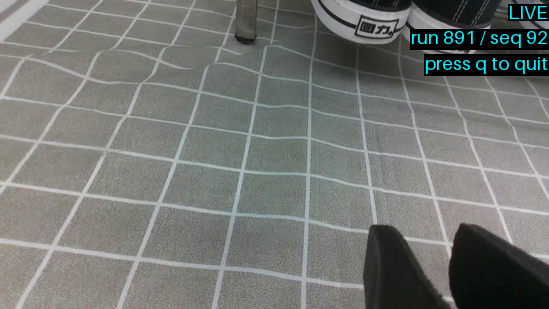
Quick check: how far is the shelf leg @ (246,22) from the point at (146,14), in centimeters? 12.2 cm
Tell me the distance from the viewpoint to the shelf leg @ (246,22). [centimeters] 40.9 cm
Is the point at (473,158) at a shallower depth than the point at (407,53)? yes
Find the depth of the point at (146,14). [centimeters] 44.0 cm
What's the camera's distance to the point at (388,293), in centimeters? 8.4 cm
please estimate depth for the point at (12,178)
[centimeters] 26.0 cm
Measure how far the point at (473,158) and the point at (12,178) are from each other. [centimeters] 35.8 cm
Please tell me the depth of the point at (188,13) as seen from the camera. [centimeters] 45.4 cm
